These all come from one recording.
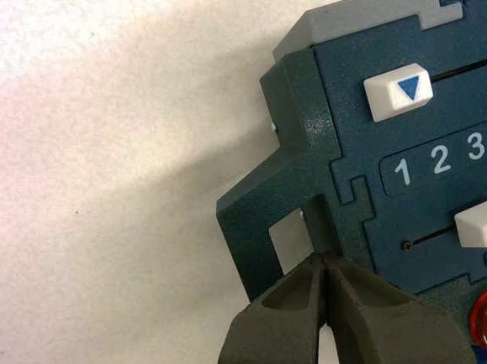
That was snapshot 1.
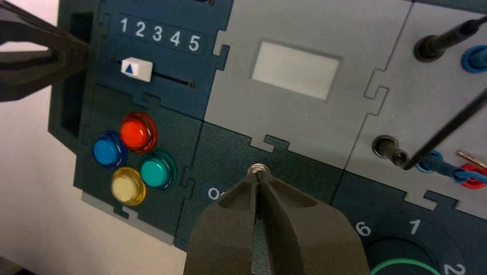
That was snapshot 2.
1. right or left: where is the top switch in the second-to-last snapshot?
right
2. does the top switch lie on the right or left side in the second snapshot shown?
left
